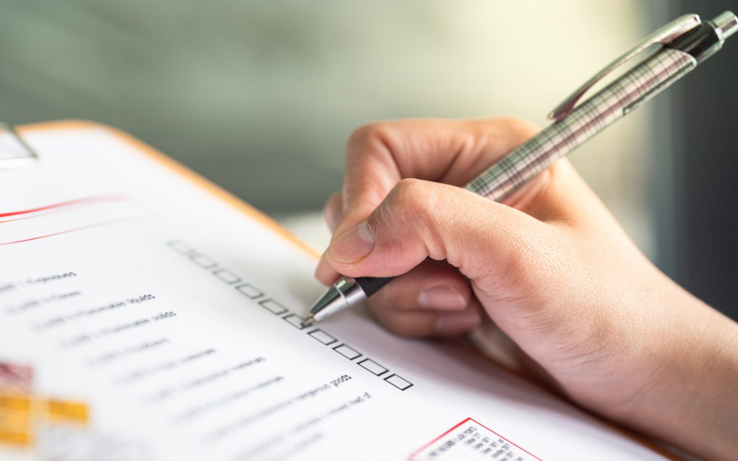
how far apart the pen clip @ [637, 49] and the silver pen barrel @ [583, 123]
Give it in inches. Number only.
0.9
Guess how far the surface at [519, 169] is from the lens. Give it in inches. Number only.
9.1
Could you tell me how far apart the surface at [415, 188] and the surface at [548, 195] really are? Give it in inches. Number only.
2.0
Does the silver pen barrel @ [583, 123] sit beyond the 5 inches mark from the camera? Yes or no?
Yes
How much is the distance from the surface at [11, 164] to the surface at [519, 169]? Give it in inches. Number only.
5.2
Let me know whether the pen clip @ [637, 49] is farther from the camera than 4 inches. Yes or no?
Yes
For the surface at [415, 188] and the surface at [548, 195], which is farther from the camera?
surface at [548, 195]
